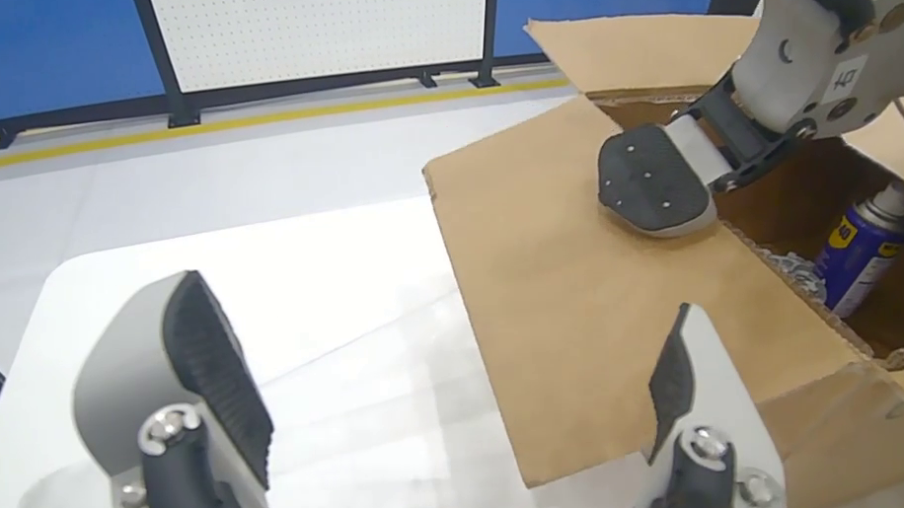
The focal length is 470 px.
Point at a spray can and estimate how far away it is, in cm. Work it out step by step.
Position in the image: (866, 246)
Edge pixels: (837, 226), (892, 264)
Span in the image = √((892 − 837)² + (264 − 226)²) = 67 px
True span ≈ 4.7 cm
Depth = focal length × true span ÷ span in the image = 470 × 4.7 ÷ 67 = 33.0 cm
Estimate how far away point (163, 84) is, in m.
1.974
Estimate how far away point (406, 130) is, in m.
2.074
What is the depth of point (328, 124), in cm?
209.3
